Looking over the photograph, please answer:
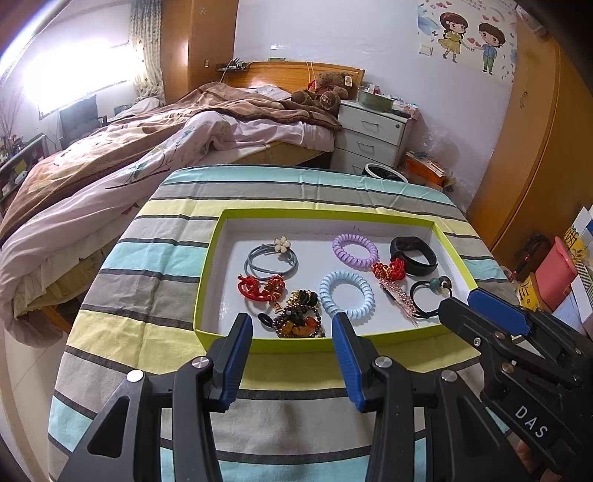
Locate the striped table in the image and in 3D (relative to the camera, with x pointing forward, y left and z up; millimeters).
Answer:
[259,408], at (137, 25, -107)

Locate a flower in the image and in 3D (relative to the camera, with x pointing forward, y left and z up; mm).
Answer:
(272, 258), at (238, 22, 1)

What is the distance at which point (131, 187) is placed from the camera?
45.8 centimetres

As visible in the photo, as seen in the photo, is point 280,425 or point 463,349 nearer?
point 280,425

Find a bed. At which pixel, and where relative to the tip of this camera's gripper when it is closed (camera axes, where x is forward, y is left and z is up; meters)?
(130, 159), offset (0.434, 0.551, 0.369)

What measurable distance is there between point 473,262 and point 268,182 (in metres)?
0.353

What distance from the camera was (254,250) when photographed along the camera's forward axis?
23.9cm

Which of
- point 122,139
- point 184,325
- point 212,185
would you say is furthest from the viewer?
point 122,139

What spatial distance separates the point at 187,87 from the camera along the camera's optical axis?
155.6 centimetres

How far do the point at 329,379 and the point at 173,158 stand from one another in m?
0.650

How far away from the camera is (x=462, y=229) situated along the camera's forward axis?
12.99 inches

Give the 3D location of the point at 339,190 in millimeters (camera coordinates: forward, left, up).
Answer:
(362, -76, 116)

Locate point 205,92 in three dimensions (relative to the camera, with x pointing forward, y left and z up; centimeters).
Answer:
(149.9, 78.8, 148.0)

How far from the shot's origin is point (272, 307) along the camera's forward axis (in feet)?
0.644

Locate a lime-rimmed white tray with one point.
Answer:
(326,213)

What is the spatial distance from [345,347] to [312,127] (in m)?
1.190

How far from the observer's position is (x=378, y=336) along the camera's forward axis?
0.154 metres

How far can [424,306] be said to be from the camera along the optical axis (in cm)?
21.0

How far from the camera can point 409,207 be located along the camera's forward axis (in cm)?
35.5

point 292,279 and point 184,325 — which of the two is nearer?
point 184,325

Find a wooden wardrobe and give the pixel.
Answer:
(537,148)

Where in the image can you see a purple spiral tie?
[355, 248]

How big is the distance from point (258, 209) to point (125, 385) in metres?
0.218
